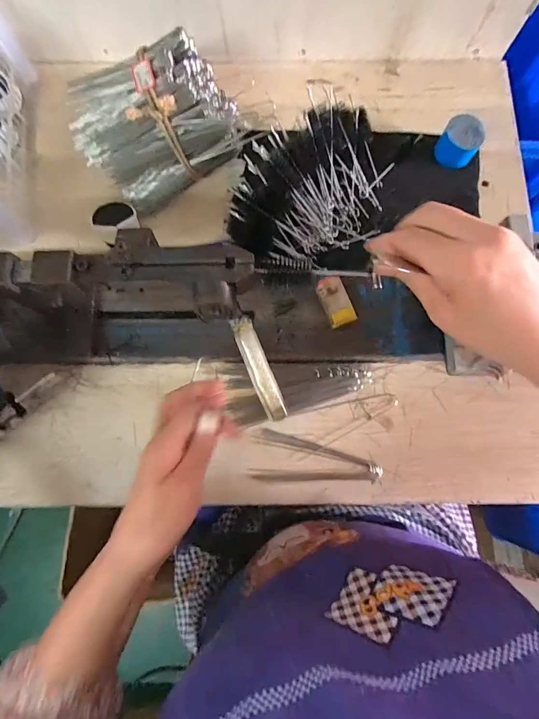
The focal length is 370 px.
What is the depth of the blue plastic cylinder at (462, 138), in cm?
47.5
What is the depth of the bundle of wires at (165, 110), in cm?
44.1
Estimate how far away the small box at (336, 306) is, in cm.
39.5
